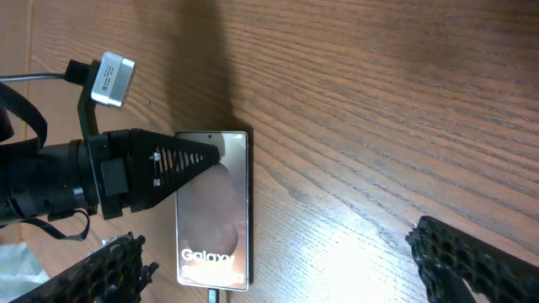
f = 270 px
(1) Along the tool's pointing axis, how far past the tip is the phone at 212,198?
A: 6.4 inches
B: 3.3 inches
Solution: A: 6.4 inches
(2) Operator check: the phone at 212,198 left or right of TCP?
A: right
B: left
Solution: B: left
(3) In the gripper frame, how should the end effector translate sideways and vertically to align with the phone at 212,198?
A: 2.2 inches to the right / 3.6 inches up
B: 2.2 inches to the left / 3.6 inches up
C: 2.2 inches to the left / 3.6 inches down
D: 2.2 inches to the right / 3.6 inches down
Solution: C: 2.2 inches to the left / 3.6 inches down
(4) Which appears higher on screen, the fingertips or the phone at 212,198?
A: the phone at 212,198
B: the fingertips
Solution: A: the phone at 212,198
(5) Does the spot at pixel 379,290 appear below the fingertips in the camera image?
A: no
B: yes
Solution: B: yes
